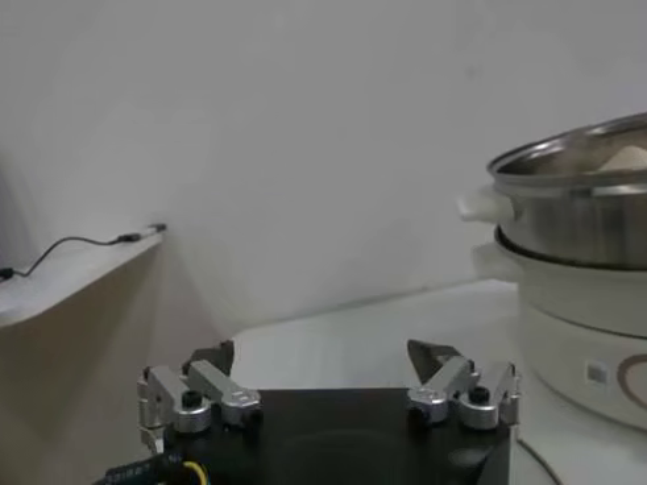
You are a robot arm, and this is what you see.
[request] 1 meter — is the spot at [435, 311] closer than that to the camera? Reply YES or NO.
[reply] YES
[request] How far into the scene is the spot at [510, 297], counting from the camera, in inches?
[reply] 25.3 inches
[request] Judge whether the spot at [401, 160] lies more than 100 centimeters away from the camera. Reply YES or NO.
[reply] NO
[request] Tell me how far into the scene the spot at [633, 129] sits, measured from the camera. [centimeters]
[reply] 49.6 centimeters
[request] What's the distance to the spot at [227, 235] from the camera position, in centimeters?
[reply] 75.0 centimeters
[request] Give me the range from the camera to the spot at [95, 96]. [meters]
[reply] 0.709 meters
